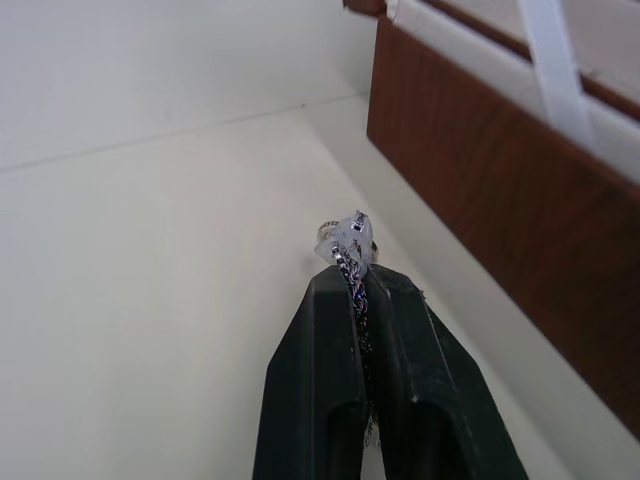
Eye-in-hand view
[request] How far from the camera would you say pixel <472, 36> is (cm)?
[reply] 11.2 cm
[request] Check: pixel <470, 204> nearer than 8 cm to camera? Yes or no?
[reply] no
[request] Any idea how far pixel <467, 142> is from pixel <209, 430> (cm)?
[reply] 10.8 cm
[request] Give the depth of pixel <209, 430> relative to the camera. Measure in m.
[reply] 0.098 m
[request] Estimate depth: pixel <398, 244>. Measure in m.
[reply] 0.139 m
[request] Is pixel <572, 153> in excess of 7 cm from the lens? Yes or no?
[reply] yes
